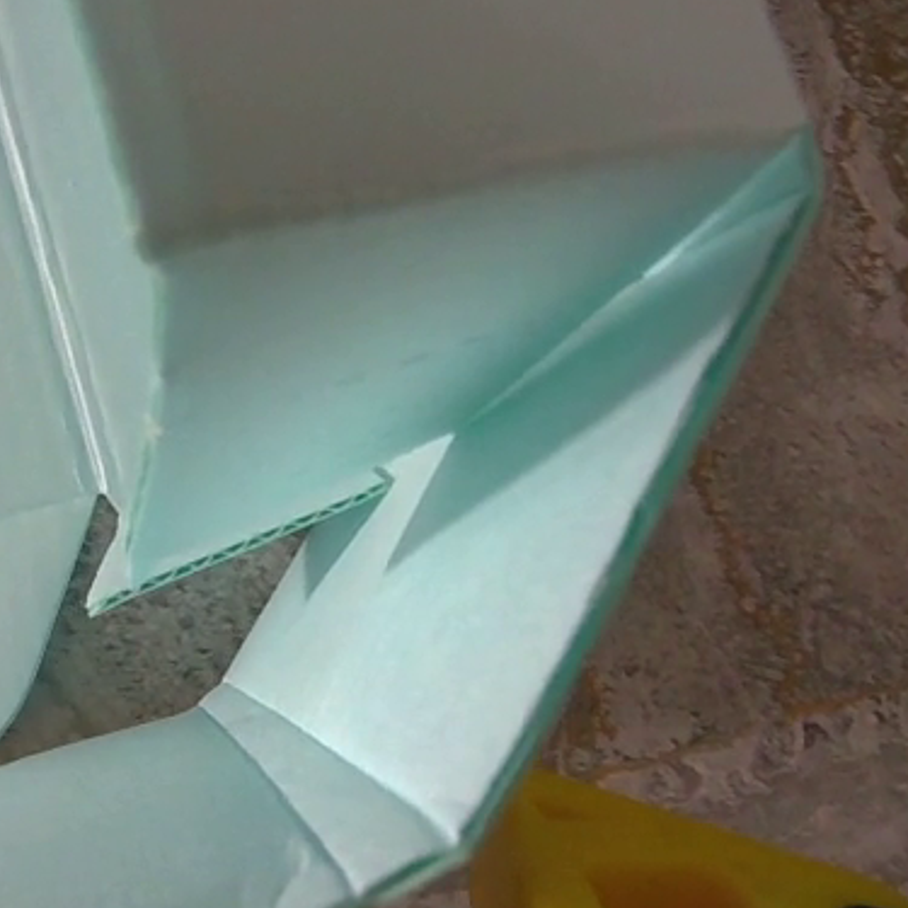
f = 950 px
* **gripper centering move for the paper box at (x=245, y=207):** 0.2 inches left, 2.5 inches up
